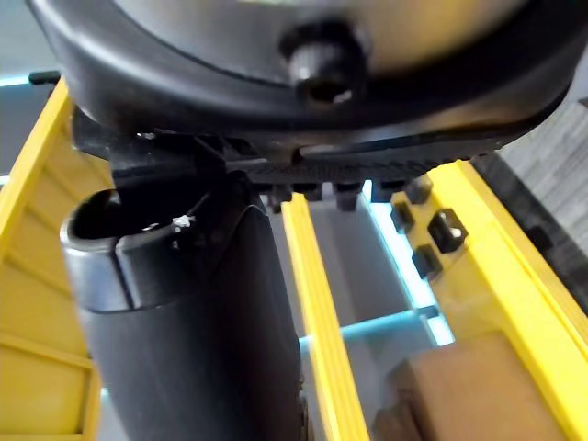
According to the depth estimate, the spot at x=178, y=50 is 1.9 inches from the camera.
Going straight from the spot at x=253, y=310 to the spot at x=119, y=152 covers 1.9 inches.
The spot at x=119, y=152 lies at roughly 2.6 inches from the camera.
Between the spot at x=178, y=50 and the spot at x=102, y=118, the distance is 1.1 inches.
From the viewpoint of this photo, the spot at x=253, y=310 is 2.5 inches away.
